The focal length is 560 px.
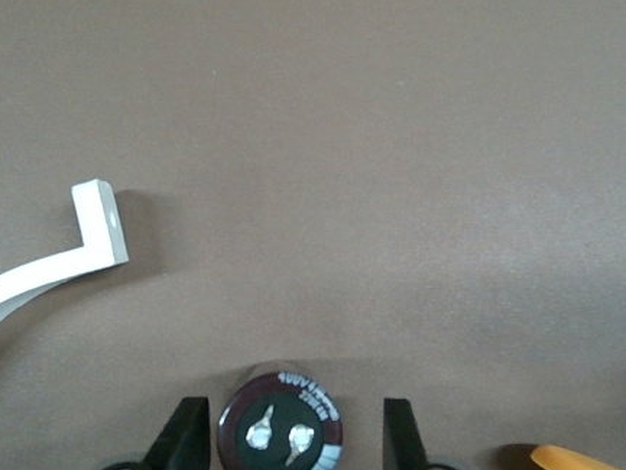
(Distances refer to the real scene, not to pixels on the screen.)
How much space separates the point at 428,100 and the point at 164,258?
104 millimetres

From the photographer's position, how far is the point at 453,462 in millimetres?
177

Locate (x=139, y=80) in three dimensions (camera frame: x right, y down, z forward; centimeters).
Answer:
(-5.7, -5.1, 18.7)

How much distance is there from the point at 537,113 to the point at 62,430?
187 millimetres

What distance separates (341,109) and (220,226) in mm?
57

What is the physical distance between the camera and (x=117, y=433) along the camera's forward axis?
171 mm

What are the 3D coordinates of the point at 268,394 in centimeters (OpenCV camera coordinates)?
(-1.1, 3.8, 13.4)

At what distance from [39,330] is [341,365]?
0.308 feet

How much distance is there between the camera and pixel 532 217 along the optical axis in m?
0.19

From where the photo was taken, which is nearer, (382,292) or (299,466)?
(299,466)

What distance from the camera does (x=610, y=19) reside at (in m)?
0.20

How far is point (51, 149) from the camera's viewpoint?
7.15 inches

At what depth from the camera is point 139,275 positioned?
0.582ft

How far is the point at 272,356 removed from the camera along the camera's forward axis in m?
0.18

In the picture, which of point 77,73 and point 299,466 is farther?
point 77,73

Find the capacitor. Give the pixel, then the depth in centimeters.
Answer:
[282, 436], 13.3 centimeters

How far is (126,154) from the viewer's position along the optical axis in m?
0.18

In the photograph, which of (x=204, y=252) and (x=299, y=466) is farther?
(x=204, y=252)
